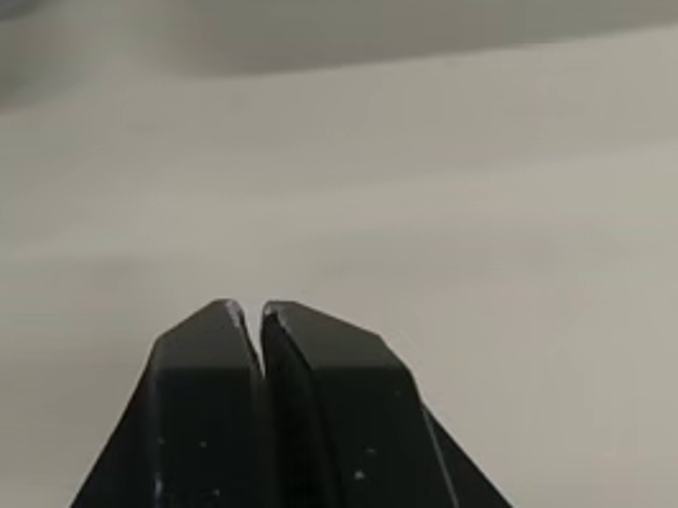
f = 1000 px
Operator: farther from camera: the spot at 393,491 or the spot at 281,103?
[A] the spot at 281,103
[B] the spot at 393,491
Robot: [A] the spot at 281,103
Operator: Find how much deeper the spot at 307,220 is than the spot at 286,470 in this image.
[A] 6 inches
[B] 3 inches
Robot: [B] 3 inches
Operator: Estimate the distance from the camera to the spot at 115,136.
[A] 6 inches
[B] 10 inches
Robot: [A] 6 inches
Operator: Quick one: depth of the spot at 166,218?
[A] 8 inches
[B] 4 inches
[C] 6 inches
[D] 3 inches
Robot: [C] 6 inches
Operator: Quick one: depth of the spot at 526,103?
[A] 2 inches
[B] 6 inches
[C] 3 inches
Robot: [B] 6 inches
